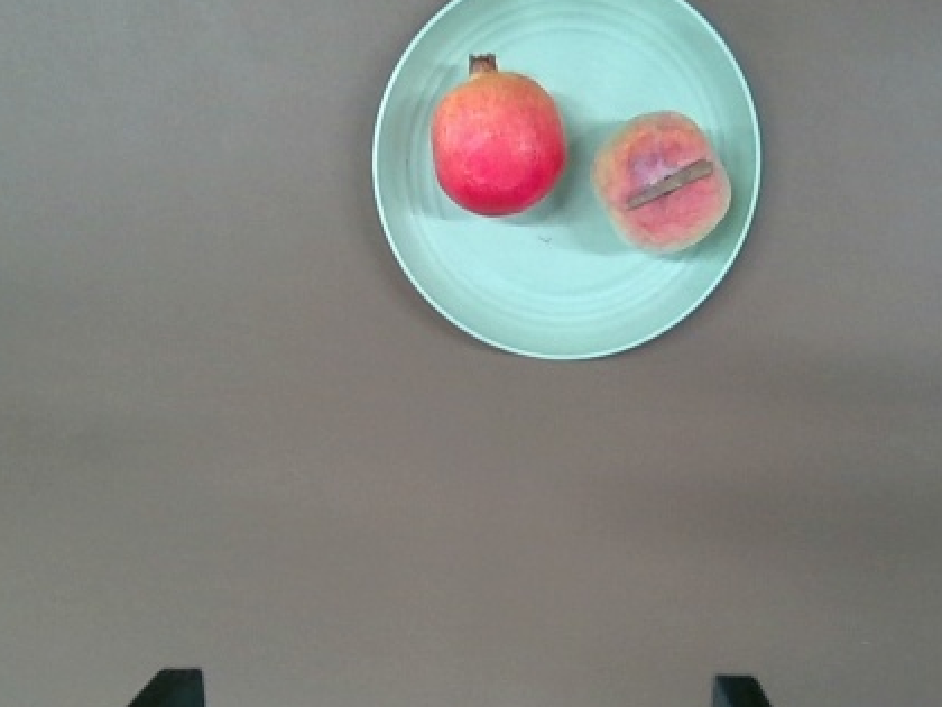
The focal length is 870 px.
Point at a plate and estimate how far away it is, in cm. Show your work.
Pixel: (546, 283)
Edge pixels: (373, 160), (759, 160)
Apparent span = 759 - 373 = 386 px
Real span ≈ 22.8 cm
Distance = focal length * real span / apparent span = 870 * 22.8 / 386 = 51.4 cm
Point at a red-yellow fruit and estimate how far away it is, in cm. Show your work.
Pixel: (501, 149)
Edge pixels: (461, 205), (533, 81)
Apparent span = sqrt((533 - 461)^2 + (205 - 81)^2) = 143 px
Real span ≈ 7.7 cm
Distance = focal length * real span / apparent span = 870 * 7.7 / 143 = 46.8 cm
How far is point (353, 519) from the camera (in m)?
0.59
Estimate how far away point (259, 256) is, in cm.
54.7
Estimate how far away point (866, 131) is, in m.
0.52
